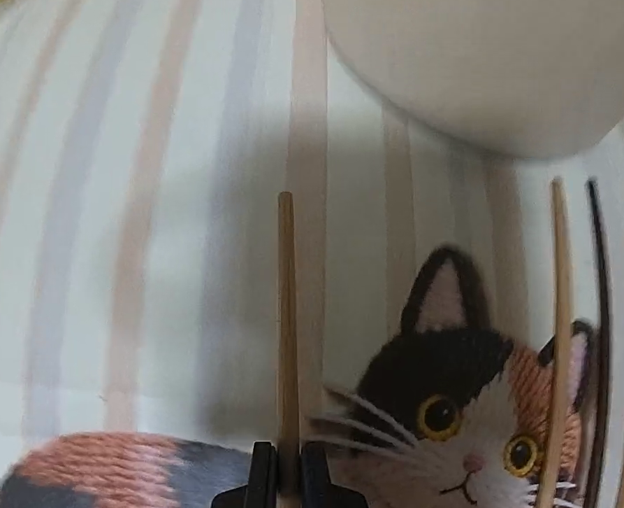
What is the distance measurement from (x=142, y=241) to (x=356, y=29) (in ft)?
0.39

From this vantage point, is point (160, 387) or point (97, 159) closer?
point (160, 387)

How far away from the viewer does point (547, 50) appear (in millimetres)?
109

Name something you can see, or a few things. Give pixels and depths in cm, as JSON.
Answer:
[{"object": "striped cat mat", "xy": [2, 259], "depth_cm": 15.2}, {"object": "light wooden chopstick", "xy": [286, 315], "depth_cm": 14.3}]

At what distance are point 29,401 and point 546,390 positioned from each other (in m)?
0.20

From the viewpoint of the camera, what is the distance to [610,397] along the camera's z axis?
0.14 metres

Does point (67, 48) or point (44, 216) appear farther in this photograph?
point (67, 48)

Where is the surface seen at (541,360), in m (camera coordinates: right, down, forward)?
(0.091, 0.037, 0.147)

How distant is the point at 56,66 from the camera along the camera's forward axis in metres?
0.18

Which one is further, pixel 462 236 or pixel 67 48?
pixel 67 48

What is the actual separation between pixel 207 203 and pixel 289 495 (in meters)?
0.11

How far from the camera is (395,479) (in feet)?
0.43

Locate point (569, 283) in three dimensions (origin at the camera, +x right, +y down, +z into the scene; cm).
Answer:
(10.9, 0.7, 15.8)

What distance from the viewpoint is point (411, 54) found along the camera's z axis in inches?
5.60

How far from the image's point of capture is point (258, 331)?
14.7 centimetres

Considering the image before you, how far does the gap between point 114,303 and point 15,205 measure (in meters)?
0.07

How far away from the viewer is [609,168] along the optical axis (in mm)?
177

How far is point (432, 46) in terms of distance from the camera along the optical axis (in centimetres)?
13.3
